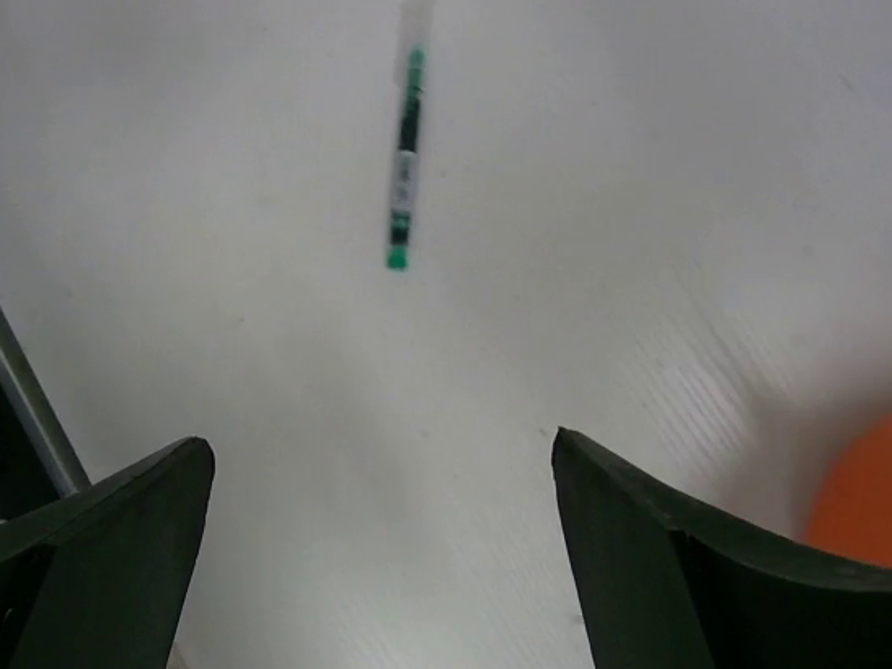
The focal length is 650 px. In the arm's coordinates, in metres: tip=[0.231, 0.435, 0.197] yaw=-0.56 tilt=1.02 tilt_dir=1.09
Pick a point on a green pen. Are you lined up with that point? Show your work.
Green pen: at (418, 10)
Going straight down, the gripper lands at: (445, 453)
Error right in the picture ≈ -0.007 m
Error up in the picture ≈ 0.227 m
Picture right, in the arm's axes = (cos(yaw), sin(yaw)) = (cos(-0.56), sin(-0.56)) = (0.847, -0.531)
Picture up, in the arm's axes = (-sin(yaw), cos(yaw)) = (0.531, 0.847)
Move = error right · picture right + error up · picture up = -0.007 · (0.847, -0.531) + 0.227 · (0.531, 0.847) = (0.115, 0.196) m
Goal = tip + move = (0.231, 0.435) + (0.115, 0.196) = (0.346, 0.631) m
Length of the move = √(0.115² + 0.196²) = 0.227 m
Lined up (within 0.02 m)? 0.227 ≥ 0.02, so no
